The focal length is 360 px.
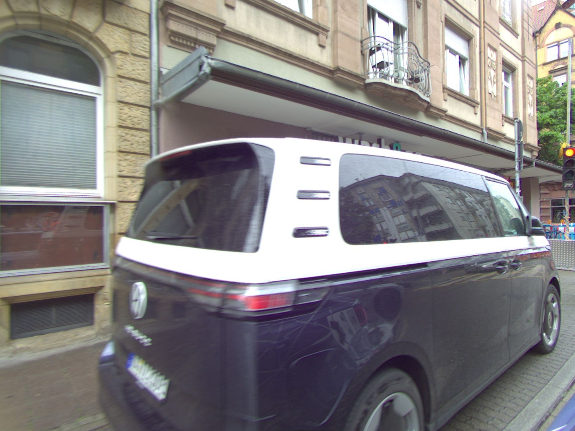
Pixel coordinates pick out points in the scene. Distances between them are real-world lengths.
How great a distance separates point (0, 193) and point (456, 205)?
4.91 meters

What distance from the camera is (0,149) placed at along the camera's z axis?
4253 mm

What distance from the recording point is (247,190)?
68.8 inches

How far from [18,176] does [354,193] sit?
14.4 ft

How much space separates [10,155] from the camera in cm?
435

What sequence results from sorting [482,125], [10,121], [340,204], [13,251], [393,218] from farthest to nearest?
1. [482,125]
2. [10,121]
3. [13,251]
4. [393,218]
5. [340,204]

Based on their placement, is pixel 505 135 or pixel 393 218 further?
pixel 505 135

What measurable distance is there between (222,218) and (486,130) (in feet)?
40.4

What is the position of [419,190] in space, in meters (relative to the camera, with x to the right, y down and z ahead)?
(0.87, -0.16, 2.28)

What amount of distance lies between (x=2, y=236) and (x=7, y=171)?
795 millimetres

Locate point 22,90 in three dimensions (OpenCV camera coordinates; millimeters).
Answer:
(-3174, -1445, 4426)

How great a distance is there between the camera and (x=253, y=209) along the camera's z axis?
4.82ft

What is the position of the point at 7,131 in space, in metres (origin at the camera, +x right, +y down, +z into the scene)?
(-3.27, -0.95, 4.33)

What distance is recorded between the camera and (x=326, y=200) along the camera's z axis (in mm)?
1655

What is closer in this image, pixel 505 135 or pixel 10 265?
pixel 10 265

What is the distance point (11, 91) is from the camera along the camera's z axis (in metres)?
4.35

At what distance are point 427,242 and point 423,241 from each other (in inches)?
2.7

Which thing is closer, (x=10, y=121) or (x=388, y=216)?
(x=388, y=216)

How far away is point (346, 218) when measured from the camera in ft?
7.17

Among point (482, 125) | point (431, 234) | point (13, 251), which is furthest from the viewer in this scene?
point (482, 125)

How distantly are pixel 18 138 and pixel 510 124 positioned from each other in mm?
14707

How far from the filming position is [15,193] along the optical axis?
14.2 ft

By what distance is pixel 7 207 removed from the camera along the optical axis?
13.3 feet
